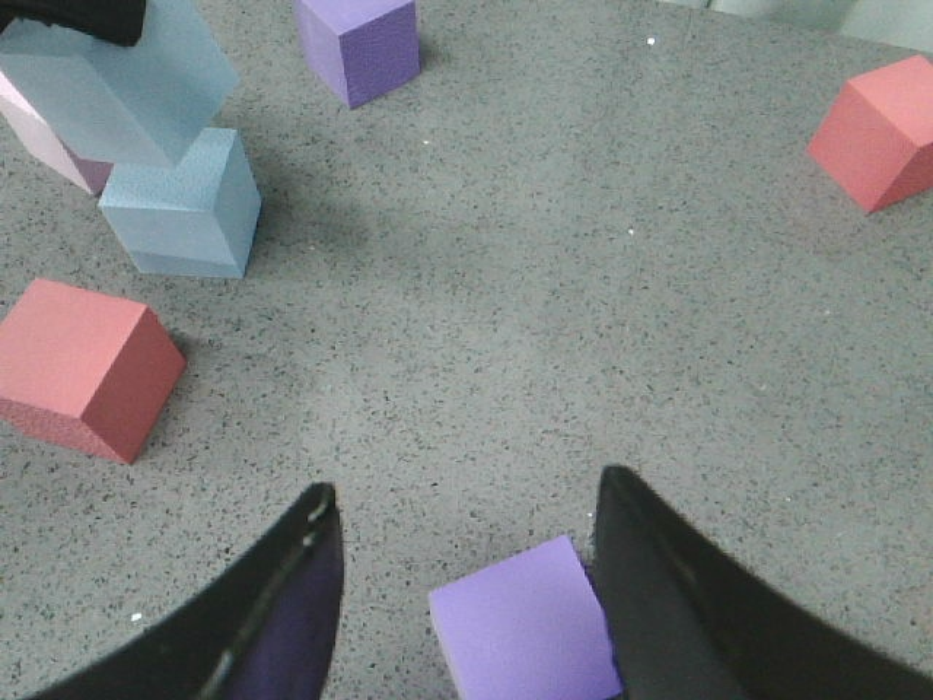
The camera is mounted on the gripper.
With the blue block @ (182, 219) and the red cube @ (92, 365) compared, the object at the smaller distance from the fingertips is the red cube.
Best lateral move for the gripper to line up with the purple cube @ (357, 43): left.
In image terms, the vertical direction the red cube @ (92, 365) must move to reach the purple cube @ (357, 43) is up.
